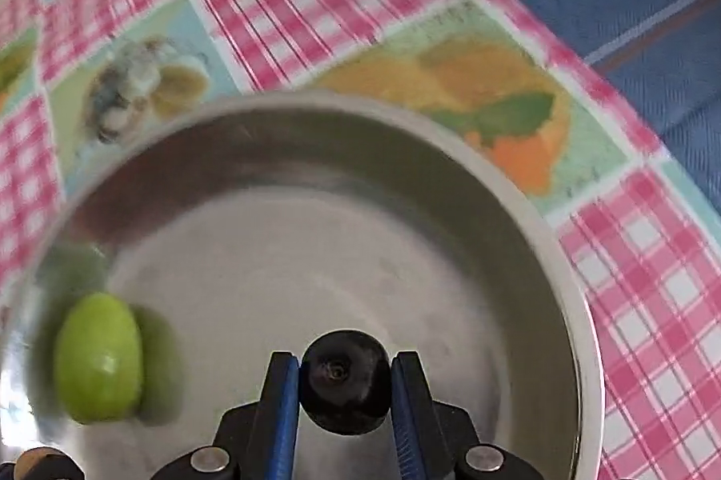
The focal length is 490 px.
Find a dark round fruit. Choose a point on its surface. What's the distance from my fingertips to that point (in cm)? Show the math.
Where the fingertips would meet: at (342, 376), depth ≈ 12.9 cm
Dark round fruit: at (345, 392), depth ≈ 11.5 cm
Ahead = object depth − fingertip depth = 11.5 − 12.9 = -1.4 cm
Right of the fingertips ≈ 0.1 cm
Down from the fingertips ≈ 0.0 cm
Distance = √(ahead² + right² + down²) = √((-1.4)² + 0.1² + 0.0²) = 1.4 cm
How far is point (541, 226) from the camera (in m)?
0.139
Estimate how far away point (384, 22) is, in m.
0.225
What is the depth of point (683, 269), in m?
0.151
